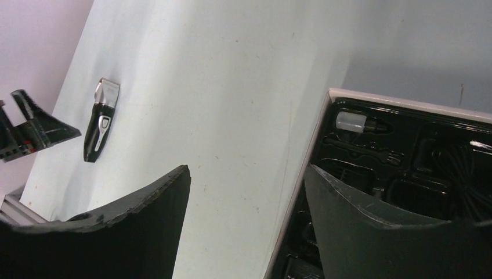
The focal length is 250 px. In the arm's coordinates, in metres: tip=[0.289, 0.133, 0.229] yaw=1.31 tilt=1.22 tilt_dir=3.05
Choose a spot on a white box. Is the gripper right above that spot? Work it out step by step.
White box: at (325, 116)
Going straight down, the gripper lands at: (316, 195)
Offset right in the picture: about 0.030 m
Offset up in the picture: about 0.086 m
Picture right, in the arm's axes = (cos(yaw), sin(yaw)) = (cos(1.31), sin(1.31)) = (0.258, 0.966)
Picture up, in the arm's axes = (-sin(yaw), cos(yaw)) = (-0.966, 0.258)
Move = offset right * picture right + offset up * picture up = 0.030 * (0.258, 0.966) + 0.086 * (-0.966, 0.258) = (-0.075, 0.051) m
Target = tip + move = (0.289, 0.133) + (-0.075, 0.051) = (0.214, 0.184) m
Length of the move = sqrt((-0.075)^2 + 0.051^2) = 0.091 m
Lined up (within 0.02 m)? 0.091 >= 0.02, so no
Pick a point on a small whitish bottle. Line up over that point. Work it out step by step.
Small whitish bottle: at (350, 121)
Going straight down, the gripper lands at: (316, 195)
Offset right in the picture: about 0.057 m
Offset up in the picture: about 0.075 m
Picture right, in the arm's axes = (cos(yaw), sin(yaw)) = (cos(1.31), sin(1.31)) = (0.258, 0.966)
Picture up, in the arm's axes = (-sin(yaw), cos(yaw)) = (-0.966, 0.258)
Move = offset right * picture right + offset up * picture up = 0.057 * (0.258, 0.966) + 0.075 * (-0.966, 0.258) = (-0.058, 0.074) m
Target = tip + move = (0.289, 0.133) + (-0.058, 0.074) = (0.231, 0.207) m
Length of the move = sqrt((-0.058)^2 + 0.074^2) = 0.094 m
Already lined up (within 0.02 m)? 0.094 >= 0.02, so no
